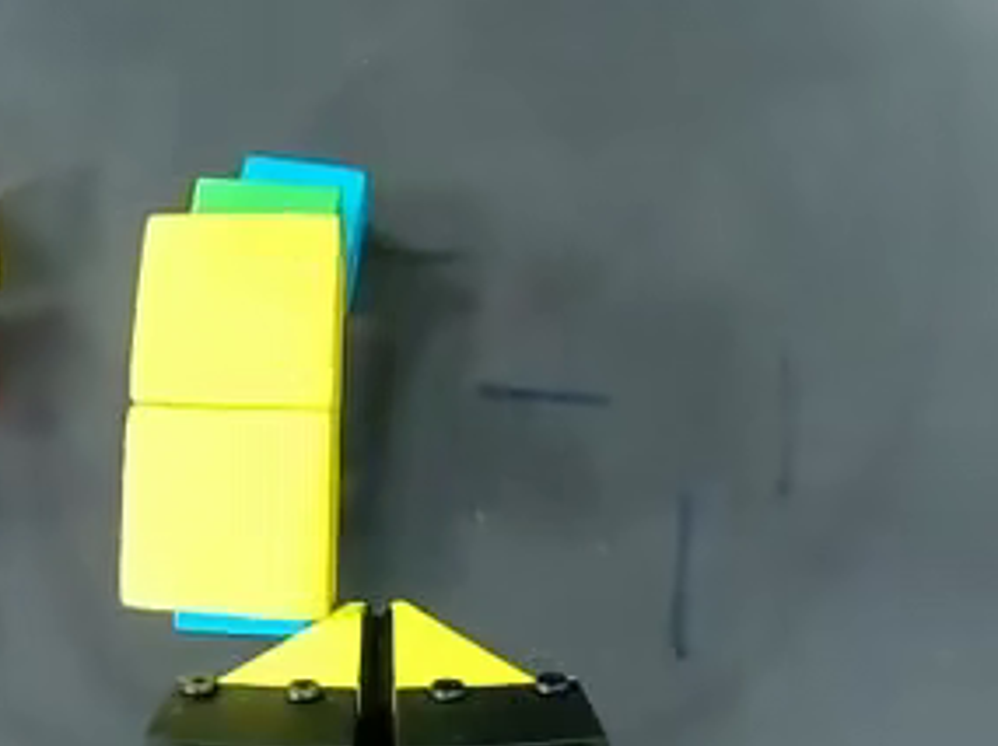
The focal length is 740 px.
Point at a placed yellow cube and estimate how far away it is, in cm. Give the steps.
Position in the image: (236, 313)
Edge pixels: (138, 311), (341, 311)
Size in the image = 341 - 138 = 203 px
Actual size ≈ 3.0 cm
Distance from the camera = focal length · actual size / size in the image = 740 · 3.0 / 203 = 10.9 cm
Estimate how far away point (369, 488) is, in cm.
18.8
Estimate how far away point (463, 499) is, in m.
0.188
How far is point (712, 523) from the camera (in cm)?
18.9
